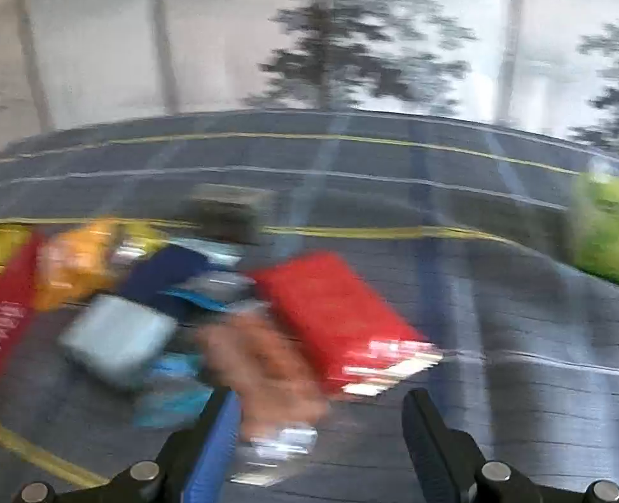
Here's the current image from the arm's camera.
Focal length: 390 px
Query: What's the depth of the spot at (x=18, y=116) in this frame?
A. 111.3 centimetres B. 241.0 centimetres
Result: A.
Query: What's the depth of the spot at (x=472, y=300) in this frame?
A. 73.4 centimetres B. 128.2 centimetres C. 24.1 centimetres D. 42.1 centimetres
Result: C.
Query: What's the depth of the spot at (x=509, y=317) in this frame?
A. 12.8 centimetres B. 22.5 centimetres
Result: B.
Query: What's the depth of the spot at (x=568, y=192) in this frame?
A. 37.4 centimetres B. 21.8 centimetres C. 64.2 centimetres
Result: A.
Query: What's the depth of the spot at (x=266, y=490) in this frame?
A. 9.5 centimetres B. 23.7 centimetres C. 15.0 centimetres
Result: C.
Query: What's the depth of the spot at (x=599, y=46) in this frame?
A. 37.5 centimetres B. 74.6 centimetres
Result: B.
